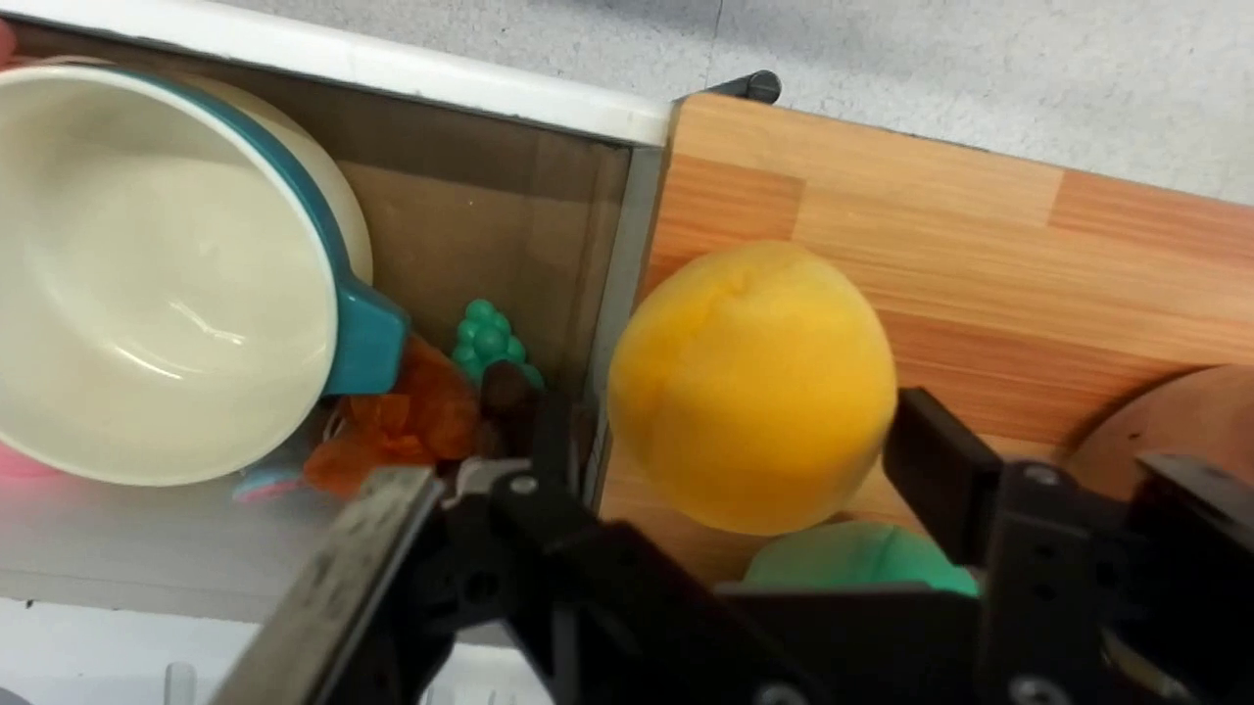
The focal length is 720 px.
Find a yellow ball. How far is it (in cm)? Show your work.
Location: (750, 368)
Edge pixels: (661, 492), (852, 285)
Span in pixels = sqrt((852 - 661)**2 + (492 - 285)**2) = 282 px
Real span ~ 6.1 cm
Distance from the camera = focal length * real span / span in pixels = 720 * 6.1 / 282 = 15.6 cm
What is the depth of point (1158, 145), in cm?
79.3
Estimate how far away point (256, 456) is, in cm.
23.7
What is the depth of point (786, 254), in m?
0.158
